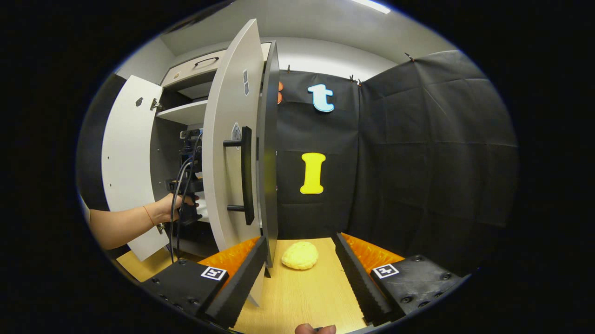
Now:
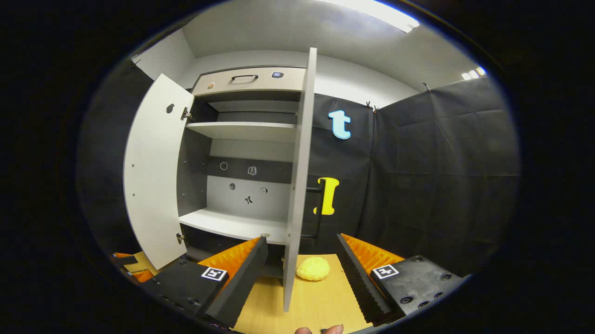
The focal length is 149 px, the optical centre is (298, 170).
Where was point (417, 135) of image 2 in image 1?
[406, 102]
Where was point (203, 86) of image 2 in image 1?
[171, 76]
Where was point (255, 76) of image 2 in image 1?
[216, 58]
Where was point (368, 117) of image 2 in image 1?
[352, 90]
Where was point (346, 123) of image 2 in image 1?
[327, 96]
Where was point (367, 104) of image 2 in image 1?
[350, 77]
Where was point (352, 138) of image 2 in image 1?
[336, 110]
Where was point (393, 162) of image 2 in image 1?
[382, 133]
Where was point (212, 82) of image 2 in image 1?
[178, 72]
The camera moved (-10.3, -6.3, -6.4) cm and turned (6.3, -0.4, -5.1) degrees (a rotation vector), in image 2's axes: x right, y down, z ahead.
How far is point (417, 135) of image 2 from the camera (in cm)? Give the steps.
Same point in image 1: (406, 102)
Lens distortion: too large to triangulate
Depth by eye: about 69.9 cm
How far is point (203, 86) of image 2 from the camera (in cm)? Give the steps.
Same point in image 1: (171, 76)
Lens distortion: too large to triangulate
Depth by eye: about 42.7 cm
